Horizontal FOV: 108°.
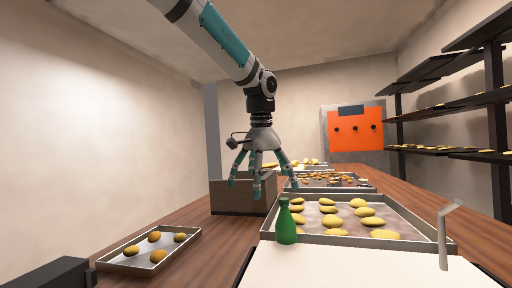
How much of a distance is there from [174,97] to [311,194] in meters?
3.344

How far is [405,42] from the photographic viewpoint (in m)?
3.130

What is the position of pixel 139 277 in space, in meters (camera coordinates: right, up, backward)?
(-0.328, -0.376, -0.528)

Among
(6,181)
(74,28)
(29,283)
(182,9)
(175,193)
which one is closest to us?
(182,9)

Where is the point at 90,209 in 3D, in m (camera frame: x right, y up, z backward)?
(-1.866, -0.738, -2.111)

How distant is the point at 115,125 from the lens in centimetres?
244.4

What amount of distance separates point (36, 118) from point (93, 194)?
3.053 feet

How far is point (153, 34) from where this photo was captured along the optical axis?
2.497 m

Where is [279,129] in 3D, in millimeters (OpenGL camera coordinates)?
(505, 311, -4020)

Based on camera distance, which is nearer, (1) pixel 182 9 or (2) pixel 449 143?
(1) pixel 182 9

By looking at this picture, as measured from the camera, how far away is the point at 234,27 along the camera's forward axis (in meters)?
2.457

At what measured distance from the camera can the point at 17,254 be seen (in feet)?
5.162

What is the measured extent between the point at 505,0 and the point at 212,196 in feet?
9.241

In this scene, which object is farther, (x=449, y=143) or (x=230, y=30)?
(x=449, y=143)

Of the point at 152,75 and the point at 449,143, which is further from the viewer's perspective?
the point at 152,75

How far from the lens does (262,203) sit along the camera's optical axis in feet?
2.978

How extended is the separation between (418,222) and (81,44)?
3269 millimetres

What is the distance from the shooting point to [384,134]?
276.4 centimetres

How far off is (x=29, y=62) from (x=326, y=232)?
275.5 centimetres

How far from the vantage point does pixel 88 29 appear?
2204 mm

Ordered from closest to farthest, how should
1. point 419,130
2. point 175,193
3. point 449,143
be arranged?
point 449,143 < point 419,130 < point 175,193

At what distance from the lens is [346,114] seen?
2.871 metres

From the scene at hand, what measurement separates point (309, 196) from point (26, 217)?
2.403 meters
